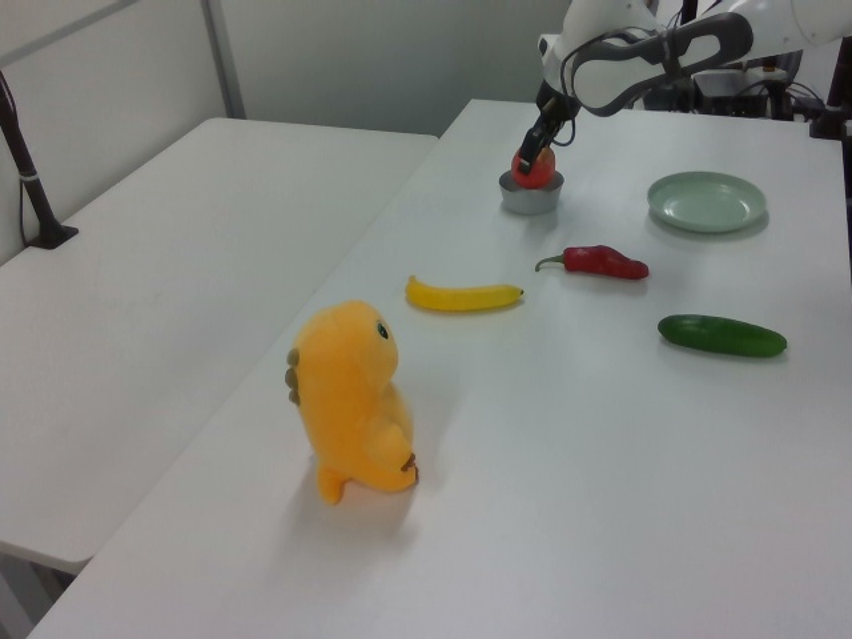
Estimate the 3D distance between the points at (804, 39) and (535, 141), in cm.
44.5
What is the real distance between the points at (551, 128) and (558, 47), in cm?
14.8
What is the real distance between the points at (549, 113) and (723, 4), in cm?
35.3
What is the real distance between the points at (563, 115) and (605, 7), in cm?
19.8
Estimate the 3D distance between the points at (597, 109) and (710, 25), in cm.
19.1
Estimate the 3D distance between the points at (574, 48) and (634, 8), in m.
0.104
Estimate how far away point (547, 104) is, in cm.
131.2
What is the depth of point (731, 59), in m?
1.021
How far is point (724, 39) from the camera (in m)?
1.008
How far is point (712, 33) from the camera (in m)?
1.013
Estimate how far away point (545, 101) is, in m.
1.313
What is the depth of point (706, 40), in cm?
102.1
